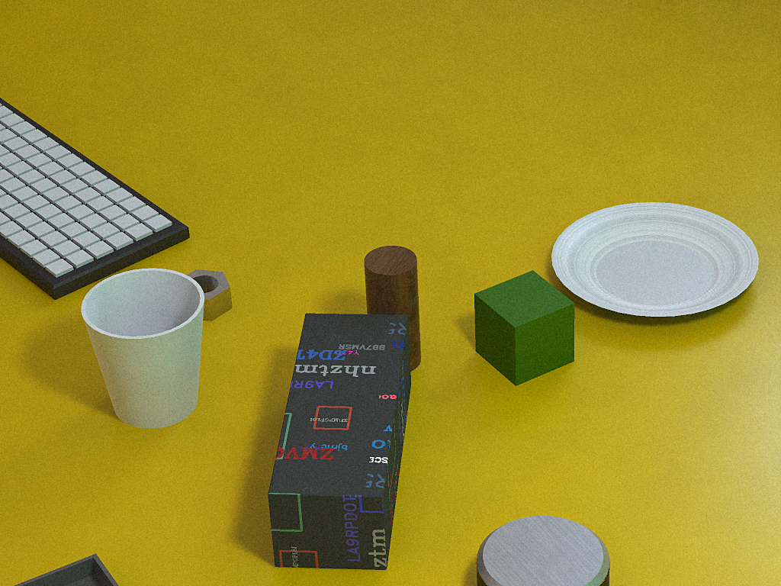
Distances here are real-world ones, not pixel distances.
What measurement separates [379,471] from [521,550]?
0.106 m

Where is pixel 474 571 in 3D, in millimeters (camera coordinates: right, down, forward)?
(55, 183, 1423)

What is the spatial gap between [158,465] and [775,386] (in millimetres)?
449

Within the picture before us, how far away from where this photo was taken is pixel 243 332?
65.26 inches

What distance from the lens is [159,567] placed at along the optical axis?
4.725 feet

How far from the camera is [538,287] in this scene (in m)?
1.598

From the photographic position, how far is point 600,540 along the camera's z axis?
1394 mm

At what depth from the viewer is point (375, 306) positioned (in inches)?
61.97

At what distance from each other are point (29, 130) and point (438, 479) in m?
0.589

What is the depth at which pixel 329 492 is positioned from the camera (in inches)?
54.99

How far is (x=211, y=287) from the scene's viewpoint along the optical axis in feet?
5.551

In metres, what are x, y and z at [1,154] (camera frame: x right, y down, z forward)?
(-0.335, -0.119, 1.860)

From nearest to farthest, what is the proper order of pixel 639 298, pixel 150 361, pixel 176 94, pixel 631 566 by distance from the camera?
pixel 631 566 < pixel 150 361 < pixel 639 298 < pixel 176 94

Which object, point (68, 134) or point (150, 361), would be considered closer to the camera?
point (150, 361)

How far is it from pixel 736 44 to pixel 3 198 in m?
0.689

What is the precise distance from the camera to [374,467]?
1.416 metres

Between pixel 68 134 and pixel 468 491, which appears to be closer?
pixel 468 491
